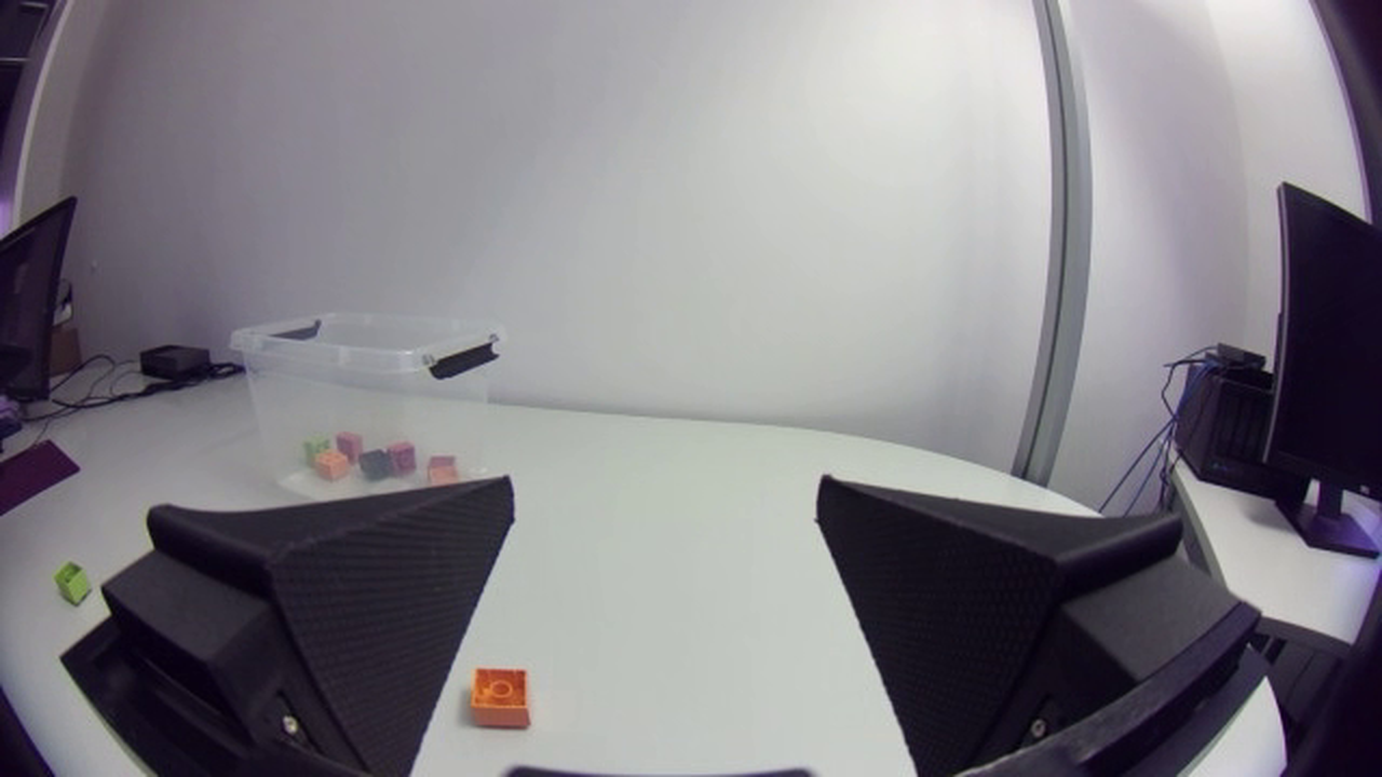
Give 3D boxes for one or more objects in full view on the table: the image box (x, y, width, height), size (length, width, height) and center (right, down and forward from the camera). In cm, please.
- orange cube: [471, 669, 60, 58], [3.3, 3.1, 2.1], [-10.7, 18.3, 22.7] cm

